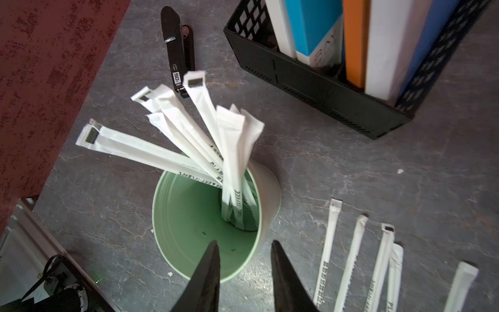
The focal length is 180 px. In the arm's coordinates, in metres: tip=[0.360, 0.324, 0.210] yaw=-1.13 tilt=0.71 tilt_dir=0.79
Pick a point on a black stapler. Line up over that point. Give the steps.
Black stapler: pixel (177, 33)
Where the gripper would land: (261, 235)
Offset right in the picture ~ -0.176 m
Offset up in the picture ~ 0.297 m
Picture right, in the arm's axes = (cos(yaw), sin(yaw)) = (cos(-1.13), sin(-1.13)) = (0.427, -0.904)
Picture up, in the arm's axes = (-sin(yaw), cos(yaw)) = (0.904, 0.427)
Move = offset right * picture right + offset up * picture up = -0.176 * (0.427, -0.904) + 0.297 * (0.904, 0.427) = (0.193, 0.286) m
Target = tip + move = (0.360, 0.324) + (0.193, 0.286) = (0.553, 0.610) m
Distance to move = sqrt(0.193**2 + 0.286**2) = 0.345 m
Lined up already (within 0.02 m)? 0.345 >= 0.02, so no
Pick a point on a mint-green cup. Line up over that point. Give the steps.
Mint-green cup: pixel (189, 223)
Where the gripper would land: (261, 235)
Offset right in the picture ~ -0.092 m
Offset up in the picture ~ -0.004 m
Picture right, in the arm's axes = (cos(yaw), sin(yaw)) = (cos(-1.13), sin(-1.13)) = (0.427, -0.904)
Picture up, in the arm's axes = (-sin(yaw), cos(yaw)) = (0.904, 0.427)
Move = offset right * picture right + offset up * picture up = -0.092 * (0.427, -0.904) + (-0.004) * (0.904, 0.427) = (-0.043, 0.081) m
Target = tip + move = (0.360, 0.324) + (-0.043, 0.081) = (0.317, 0.405) m
Distance to move = sqrt((-0.043)**2 + 0.081**2) = 0.092 m
Lined up already (within 0.02 m)? 0.092 >= 0.02, so no
